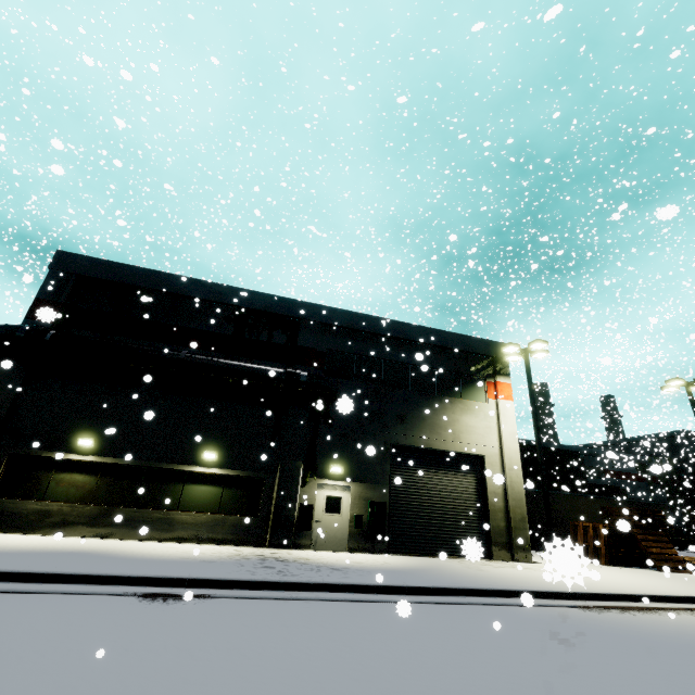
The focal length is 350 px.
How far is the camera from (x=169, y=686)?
375cm

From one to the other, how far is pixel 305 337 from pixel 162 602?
11.8 metres

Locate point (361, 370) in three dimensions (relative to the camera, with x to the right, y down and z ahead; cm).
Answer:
(68, 117, 1748)

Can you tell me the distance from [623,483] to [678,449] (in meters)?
15.5

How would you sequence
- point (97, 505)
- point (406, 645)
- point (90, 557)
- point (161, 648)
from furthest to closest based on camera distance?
point (97, 505) → point (90, 557) → point (406, 645) → point (161, 648)

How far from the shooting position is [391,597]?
795cm

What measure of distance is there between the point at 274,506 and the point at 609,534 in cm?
1705

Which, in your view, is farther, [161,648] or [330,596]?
[330,596]

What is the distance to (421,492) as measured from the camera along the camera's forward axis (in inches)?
636

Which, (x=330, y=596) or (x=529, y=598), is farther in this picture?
(x=330, y=596)

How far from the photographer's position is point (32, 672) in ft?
12.4

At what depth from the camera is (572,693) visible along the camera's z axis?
14.3 ft

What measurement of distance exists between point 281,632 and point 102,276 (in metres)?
16.0

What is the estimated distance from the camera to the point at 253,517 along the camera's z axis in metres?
13.8

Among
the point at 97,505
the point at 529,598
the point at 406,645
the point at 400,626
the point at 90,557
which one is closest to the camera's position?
the point at 529,598

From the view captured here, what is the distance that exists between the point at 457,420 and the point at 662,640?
11.1 metres

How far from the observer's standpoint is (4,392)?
12.9m

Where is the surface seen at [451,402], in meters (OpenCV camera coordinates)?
(5.38, 2.85, 18.03)

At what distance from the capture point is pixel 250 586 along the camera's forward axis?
7574mm

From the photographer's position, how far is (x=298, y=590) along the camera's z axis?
7.78 metres

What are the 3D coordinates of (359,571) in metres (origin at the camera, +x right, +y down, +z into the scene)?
(0.35, 6.23, 9.66)

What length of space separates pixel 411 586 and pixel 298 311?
12.4 meters

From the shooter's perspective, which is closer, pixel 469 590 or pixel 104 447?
pixel 469 590
